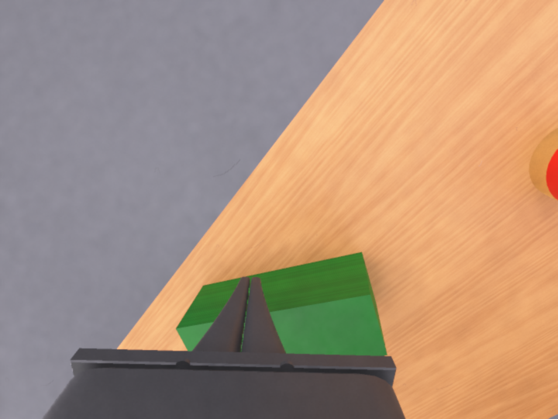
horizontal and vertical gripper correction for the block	Right: 1.2 in and down: 0.7 in
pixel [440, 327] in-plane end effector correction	Right: 5.2 in and down: 2.4 in
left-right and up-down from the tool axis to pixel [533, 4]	Right: 5.4 in and up: 5.4 in
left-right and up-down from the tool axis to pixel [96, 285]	Left: 5.3 in and down: 2.0 in
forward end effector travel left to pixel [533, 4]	0.9 in
